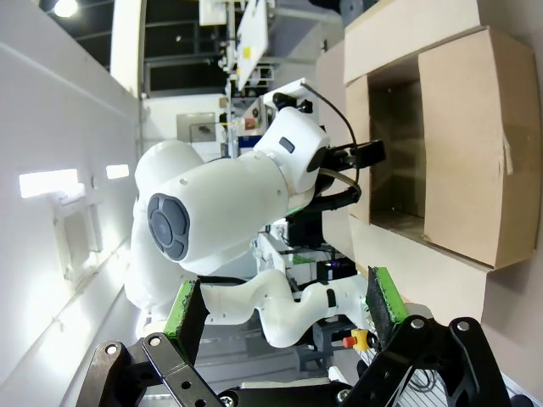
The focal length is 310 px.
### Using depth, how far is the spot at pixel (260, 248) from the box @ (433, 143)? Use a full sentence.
The distance separating the spot at pixel (260, 248) and the box @ (433, 143) is roughly 94.4 in.

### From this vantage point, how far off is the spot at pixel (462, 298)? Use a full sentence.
The estimated depth of the spot at pixel (462, 298) from the camera is 12.0 in.

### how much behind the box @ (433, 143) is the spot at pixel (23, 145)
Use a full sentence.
The spot at pixel (23, 145) sits deeper in the scene than the box @ (433, 143), by 55.1 in.

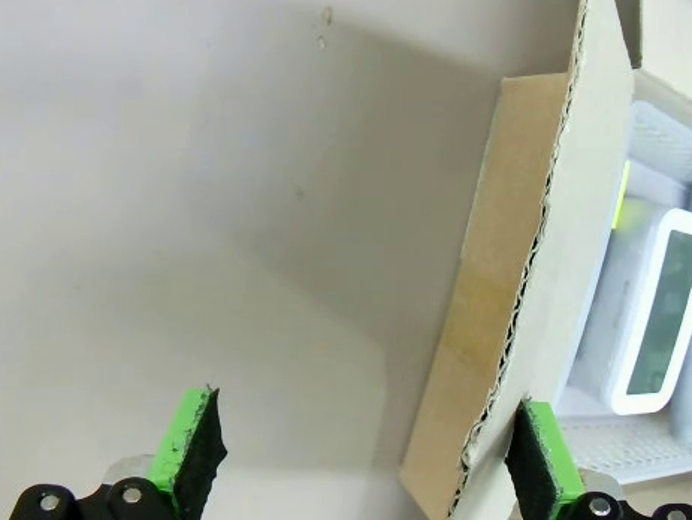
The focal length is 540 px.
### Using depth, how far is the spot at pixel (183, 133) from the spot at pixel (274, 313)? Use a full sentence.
The distance separating the spot at pixel (183, 133) and the spot at pixel (274, 313) is roughly 4.0 in.

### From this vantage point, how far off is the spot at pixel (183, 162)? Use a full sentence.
The estimated depth of the spot at pixel (183, 162) from the camera is 9.8 in.

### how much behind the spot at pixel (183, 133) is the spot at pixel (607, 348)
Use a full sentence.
The spot at pixel (607, 348) sits deeper in the scene than the spot at pixel (183, 133), by 2.2 in.

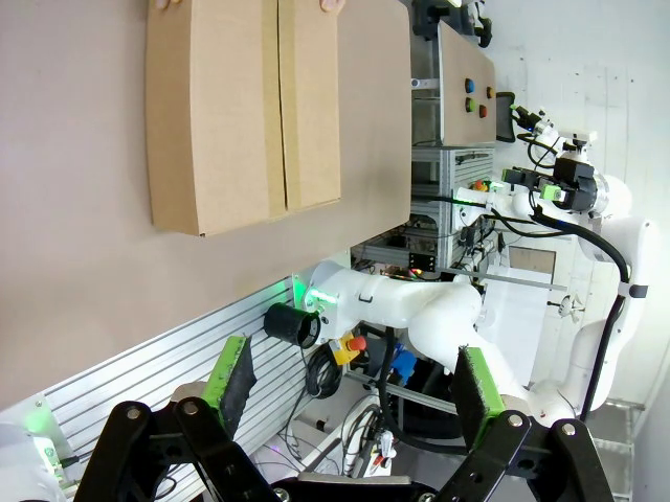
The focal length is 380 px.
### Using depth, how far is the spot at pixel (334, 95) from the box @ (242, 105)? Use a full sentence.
The distance separating the spot at pixel (334, 95) and the box @ (242, 105) is roughly 6.9 in.

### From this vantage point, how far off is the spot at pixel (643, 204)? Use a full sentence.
The estimated depth of the spot at pixel (643, 204) from the camera is 86.2 in.

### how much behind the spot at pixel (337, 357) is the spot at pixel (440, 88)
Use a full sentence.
The spot at pixel (440, 88) sits deeper in the scene than the spot at pixel (337, 357), by 21.2 in.

